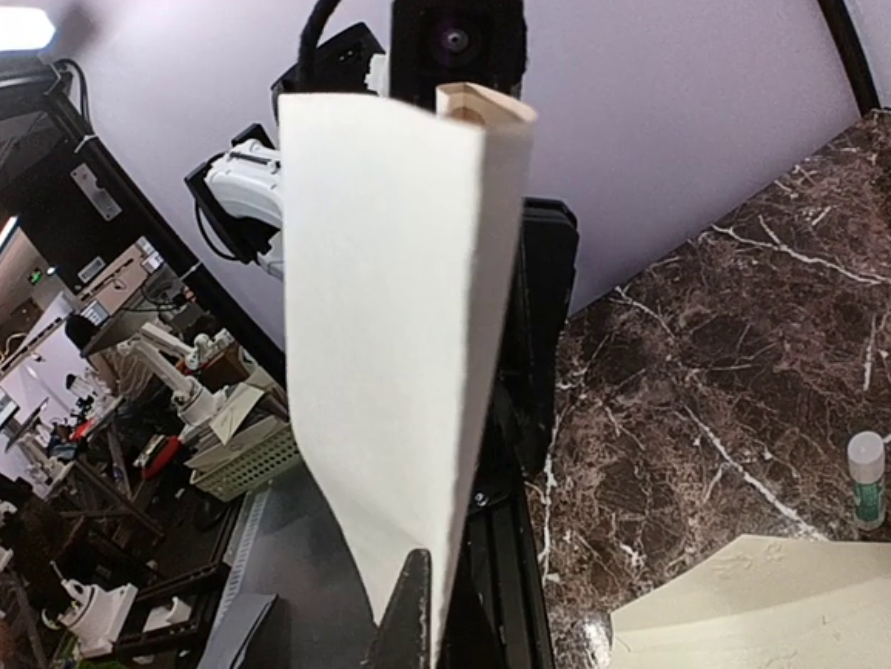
Relative to the bottle at <867, 449>, is steering to the left a move toward or away from it? -> away from
If you swept your gaze across the photo from one side edge to the other, which edge, left or right, should you start from to reach the bottle at <867, 449> as early as possible? -> right
